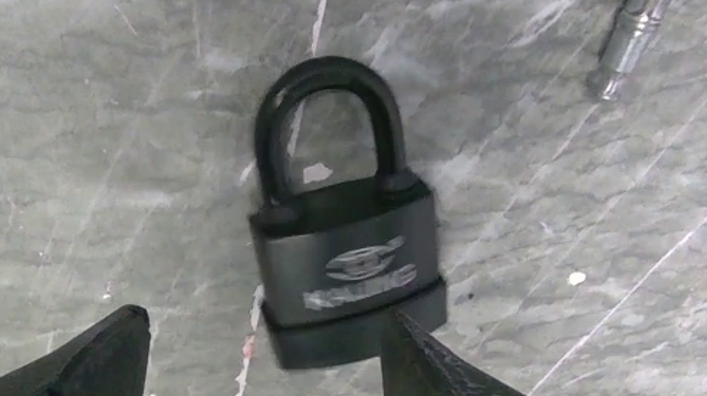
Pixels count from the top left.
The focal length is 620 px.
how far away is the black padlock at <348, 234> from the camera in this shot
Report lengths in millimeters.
168 millimeters
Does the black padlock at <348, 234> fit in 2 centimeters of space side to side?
No
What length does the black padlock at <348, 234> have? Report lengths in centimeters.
8.9 centimeters
